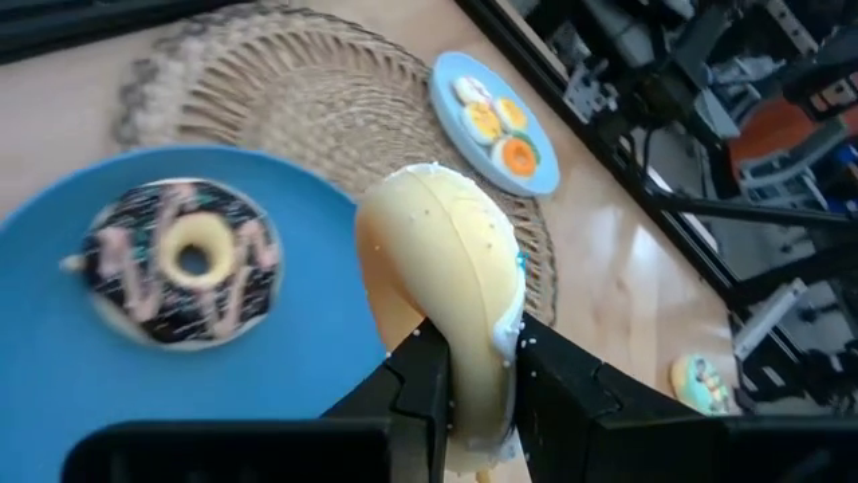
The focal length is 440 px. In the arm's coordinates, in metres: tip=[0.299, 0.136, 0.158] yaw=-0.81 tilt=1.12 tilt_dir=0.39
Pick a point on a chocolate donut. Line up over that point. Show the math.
Chocolate donut: pixel (181, 262)
Going straight down, the gripper lands at: (472, 321)
Offset right in the image ≈ -0.064 m
Offset up in the image ≈ 0.064 m
Image right, in the arm's axes = (cos(yaw), sin(yaw)) = (cos(-0.81), sin(-0.81)) = (0.689, -0.724)
Image up, in the arm's axes = (-sin(yaw), cos(yaw)) = (0.724, 0.689)
Move = offset right * image right + offset up * image up = -0.064 * (0.689, -0.724) + 0.064 * (0.724, 0.689) = (0.002, 0.090) m
Target = tip + move = (0.299, 0.136) + (0.002, 0.090) = (0.301, 0.226) m
Length of the move = sqrt(0.002^2 + 0.090^2) = 0.090 m
Already lined up (within 0.02 m)? 0.090 >= 0.02, so no
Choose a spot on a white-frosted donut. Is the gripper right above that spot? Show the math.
White-frosted donut: pixel (443, 270)
Going straight down, the gripper lands at: (472, 321)
Offset right in the image ≈ -0.022 m
Offset up in the image ≈ -0.001 m
Image right, in the arm's axes = (cos(yaw), sin(yaw)) = (cos(-0.81), sin(-0.81)) = (0.689, -0.724)
Image up, in the arm's axes = (-sin(yaw), cos(yaw)) = (0.724, 0.689)
Move = offset right * image right + offset up * image up = -0.022 * (0.689, -0.724) + (-0.001) * (0.724, 0.689) = (-0.016, 0.015) m
Target = tip + move = (0.299, 0.136) + (-0.016, 0.015) = (0.283, 0.151) m
Length of the move = sqrt((-0.016)^2 + 0.015^2) = 0.022 m
Lined up (within 0.02 m)? 0.022 >= 0.02, so no
